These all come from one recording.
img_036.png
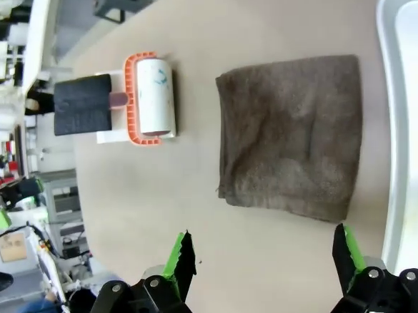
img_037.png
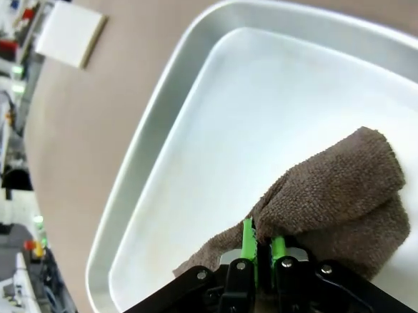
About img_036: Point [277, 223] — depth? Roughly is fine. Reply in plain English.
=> Seen from the camera, point [277, 223] lies at a depth of 1 ft.
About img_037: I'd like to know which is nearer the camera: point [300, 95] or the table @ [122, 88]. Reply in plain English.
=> Of point [300, 95] and the table @ [122, 88], the one in front from the camera's view is point [300, 95].
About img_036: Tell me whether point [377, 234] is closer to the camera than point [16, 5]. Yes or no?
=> Yes
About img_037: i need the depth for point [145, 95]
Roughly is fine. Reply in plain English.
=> Relative to the camera, point [145, 95] sits at a depth of 1 ft.
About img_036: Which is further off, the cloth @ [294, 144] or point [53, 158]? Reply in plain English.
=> Seen from the camera, of the cloth @ [294, 144] and point [53, 158] the further one is point [53, 158].
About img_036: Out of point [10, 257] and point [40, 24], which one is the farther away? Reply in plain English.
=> As for point [10, 257] and point [40, 24], the farther away is point [10, 257].
